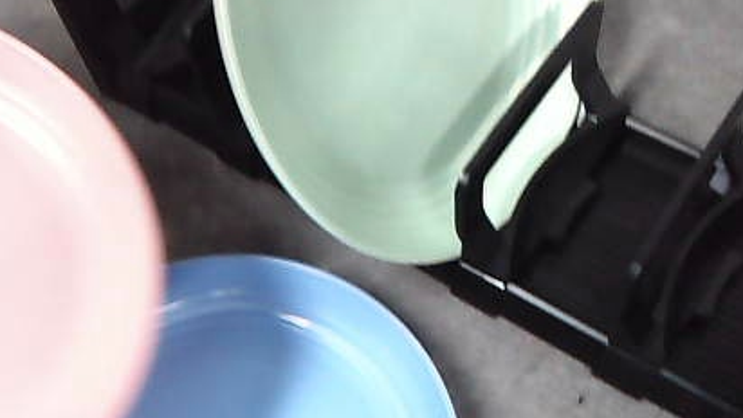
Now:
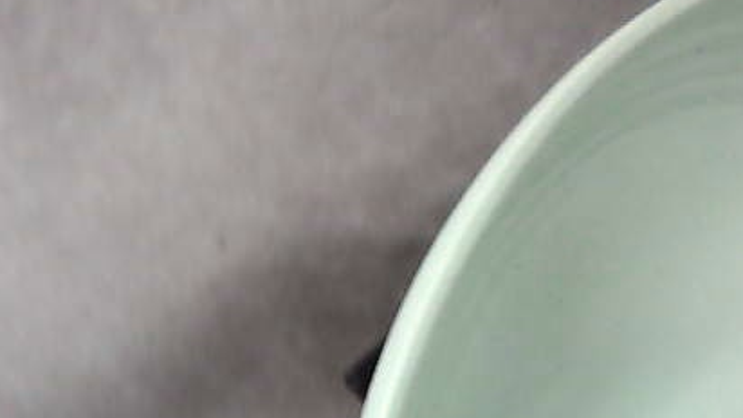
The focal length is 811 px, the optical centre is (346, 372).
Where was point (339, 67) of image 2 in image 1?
out of view
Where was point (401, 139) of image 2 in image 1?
out of view
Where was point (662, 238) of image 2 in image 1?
out of view
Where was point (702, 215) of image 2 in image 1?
out of view
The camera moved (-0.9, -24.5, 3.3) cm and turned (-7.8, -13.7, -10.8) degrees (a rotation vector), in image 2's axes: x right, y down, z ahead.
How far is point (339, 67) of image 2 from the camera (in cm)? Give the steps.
Same point in image 1: out of view, so can't triangulate
Estimated depth: about 45.1 cm
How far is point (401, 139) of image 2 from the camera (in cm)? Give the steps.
Same point in image 1: out of view, so can't triangulate
Estimated depth: about 43.0 cm
